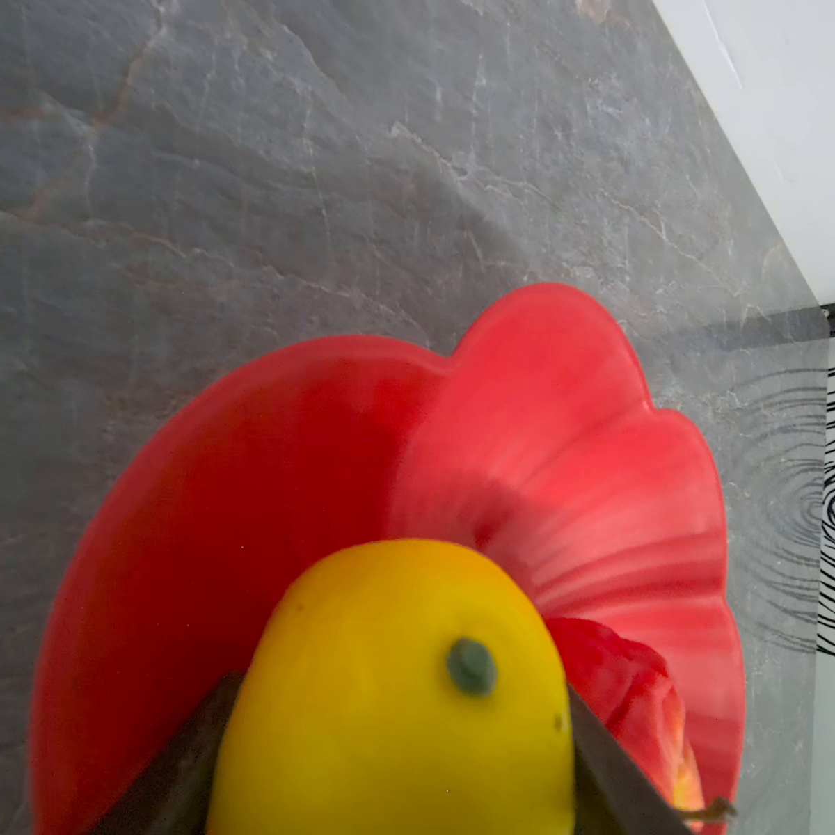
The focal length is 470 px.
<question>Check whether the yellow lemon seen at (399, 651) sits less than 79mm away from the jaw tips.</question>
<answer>Yes.</answer>
